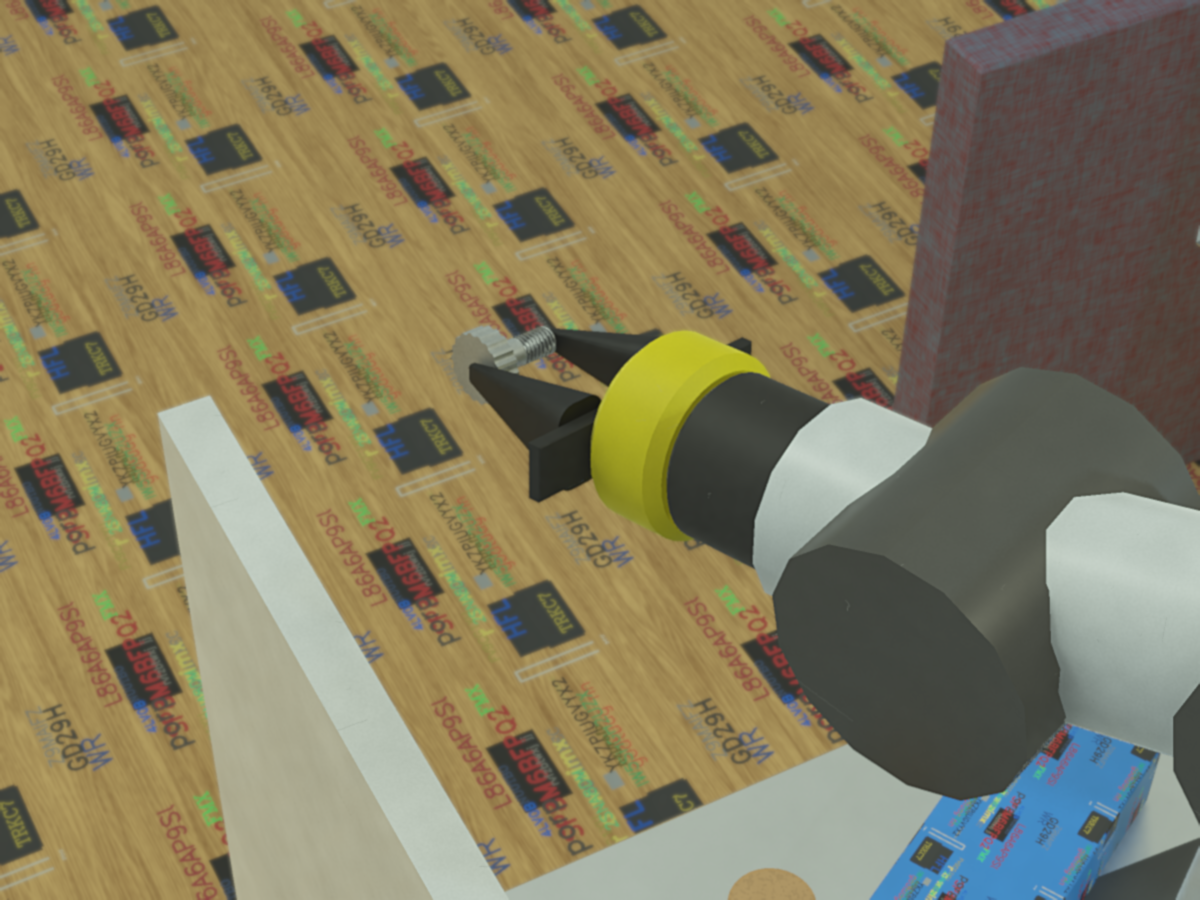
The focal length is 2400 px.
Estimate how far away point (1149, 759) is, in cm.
116.3
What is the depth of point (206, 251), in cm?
287.3
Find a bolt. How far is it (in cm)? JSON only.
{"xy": [498, 352], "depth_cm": 89.5}
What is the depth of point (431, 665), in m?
2.430
